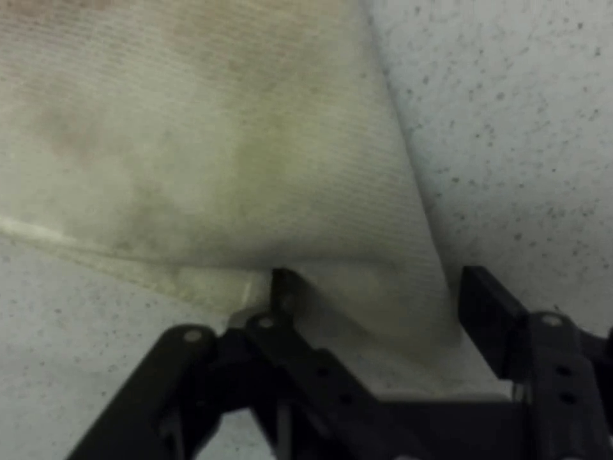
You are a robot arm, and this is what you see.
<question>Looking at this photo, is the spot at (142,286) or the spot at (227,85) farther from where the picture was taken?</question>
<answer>That's the spot at (142,286).</answer>
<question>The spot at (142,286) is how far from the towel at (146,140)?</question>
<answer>approx 57 millimeters</answer>
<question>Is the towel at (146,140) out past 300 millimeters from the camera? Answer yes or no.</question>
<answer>no</answer>
